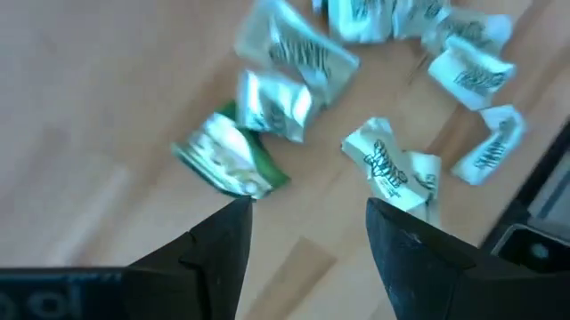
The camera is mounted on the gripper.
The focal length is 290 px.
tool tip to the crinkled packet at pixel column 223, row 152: 56 mm.
